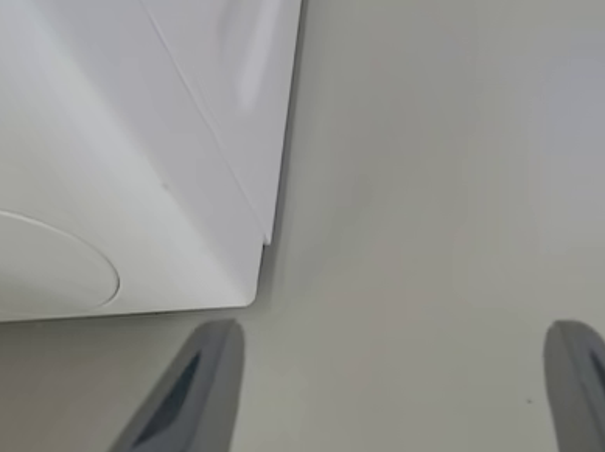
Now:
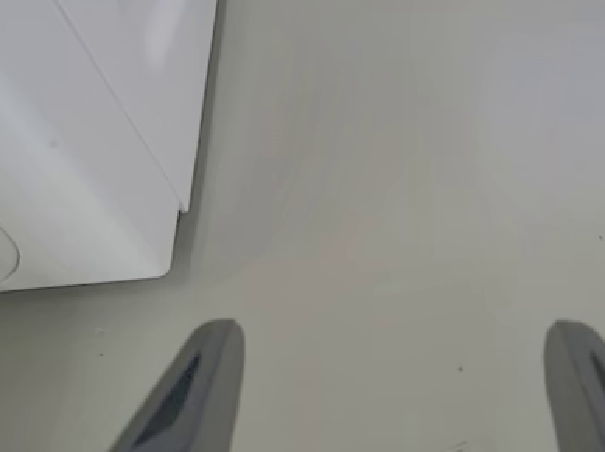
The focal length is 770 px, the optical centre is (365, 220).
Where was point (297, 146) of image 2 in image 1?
[373, 182]
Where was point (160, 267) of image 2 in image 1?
[247, 297]
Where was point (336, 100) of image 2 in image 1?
[410, 138]
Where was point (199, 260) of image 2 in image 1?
[280, 289]
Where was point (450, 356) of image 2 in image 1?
[522, 389]
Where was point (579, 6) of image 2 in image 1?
out of view
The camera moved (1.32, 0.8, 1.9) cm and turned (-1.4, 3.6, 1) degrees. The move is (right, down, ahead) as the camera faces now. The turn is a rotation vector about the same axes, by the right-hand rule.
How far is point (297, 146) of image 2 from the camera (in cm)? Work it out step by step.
Match in image 1: (373, 182)
Lens distortion: small
With the camera's turn undone = (373, 182) rotated by (1.4, -3.6, -1) degrees = (324, 163)
Parallax in x = 324 - 297 = 27 px
Pixels from centre = 324 - 365 = -41 px
Depth = (focal length * move right - pixels from centre * move ahead) / parallax = (770 * 1.32 - (-41) * 1.9) / 27 = (1016.4 - (-77.9)) / 27 = 1094.3 / 27 = 40.5 cm
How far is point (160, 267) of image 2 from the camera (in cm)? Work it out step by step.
Match in image 1: (247, 297)
Lens distortion: small
With the camera's turn undone = (247, 297) rotated by (1.4, -3.6, -1) degrees = (198, 281)
Parallax in x = 198 - 160 = 38 px
Pixels from centre = 198 - 365 = -167 px
Depth = (focal length * move right - pixels from centre * move ahead) / parallax = (770 * 1.32 - (-167) * 1.9) / 38 = (1016.4 - (-317.3)) / 38 = 1333.7 / 38 = 35.1 cm
